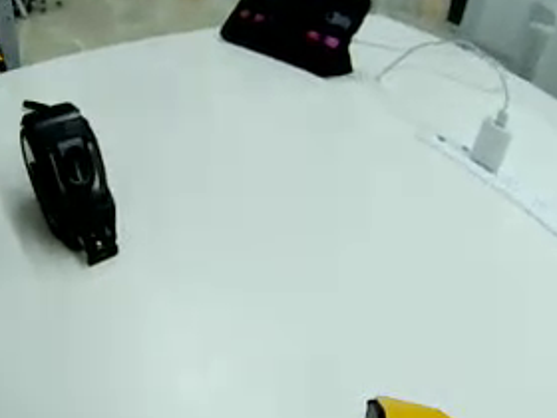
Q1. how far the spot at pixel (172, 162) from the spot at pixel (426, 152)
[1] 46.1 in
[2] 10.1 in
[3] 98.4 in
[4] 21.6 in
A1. 2

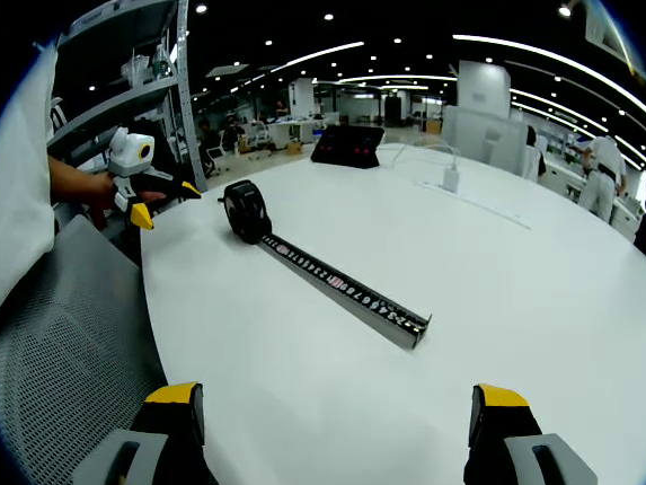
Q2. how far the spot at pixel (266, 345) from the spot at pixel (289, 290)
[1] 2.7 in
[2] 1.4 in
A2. 1

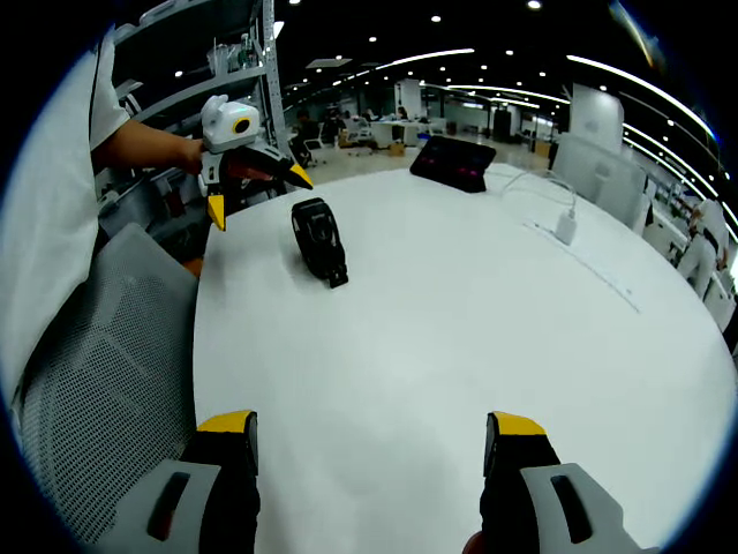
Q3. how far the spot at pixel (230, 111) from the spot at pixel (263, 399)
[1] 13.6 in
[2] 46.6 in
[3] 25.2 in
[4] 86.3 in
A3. 1

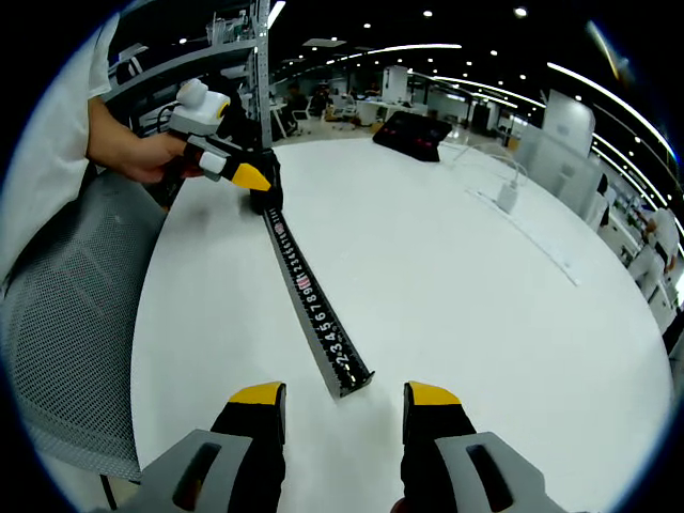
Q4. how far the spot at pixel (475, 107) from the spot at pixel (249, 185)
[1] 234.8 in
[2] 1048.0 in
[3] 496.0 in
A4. 1

